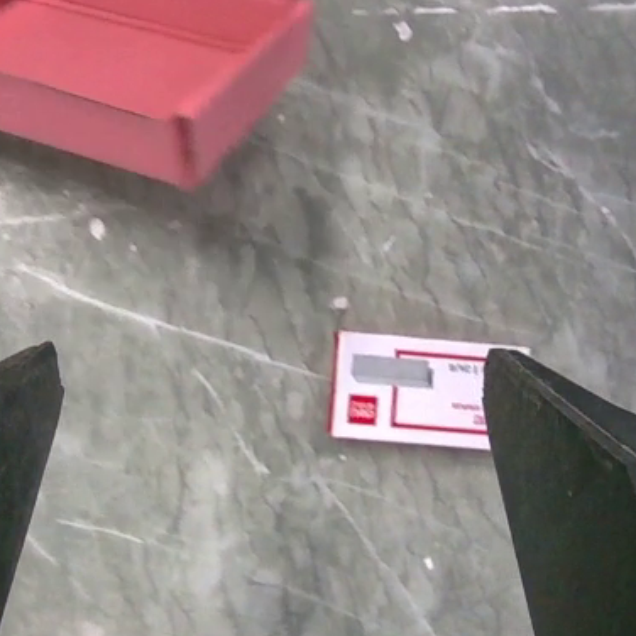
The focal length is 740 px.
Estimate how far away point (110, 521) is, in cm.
26.1
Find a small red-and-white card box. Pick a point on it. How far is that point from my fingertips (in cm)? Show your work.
Where the fingertips would meet: at (270, 369), depth ≈ 14.9 cm
Small red-and-white card box: at (408, 381), depth ≈ 25.7 cm
Forward = object depth - fingertip depth = 25.7 - 14.9 = 10.8 cm
Right of the fingertips ≈ 4.4 cm
Down from the fingertips ≈ 1.8 cm
Distance = sqrt(forward^2 + right^2 + down^2) = sqrt(10.8^2 + 4.4^2 + 1.8^2) = 11.8 cm
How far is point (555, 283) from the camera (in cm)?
27.9
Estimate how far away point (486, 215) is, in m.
0.28
